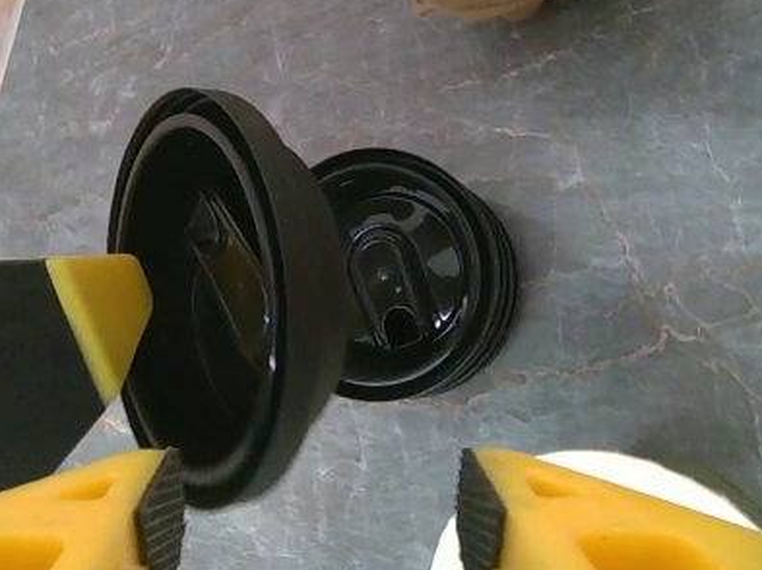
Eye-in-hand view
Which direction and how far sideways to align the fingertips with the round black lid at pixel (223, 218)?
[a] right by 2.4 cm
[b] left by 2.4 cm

[b]

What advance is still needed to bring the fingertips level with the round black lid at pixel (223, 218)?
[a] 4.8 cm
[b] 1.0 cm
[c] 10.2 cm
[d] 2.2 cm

[c]

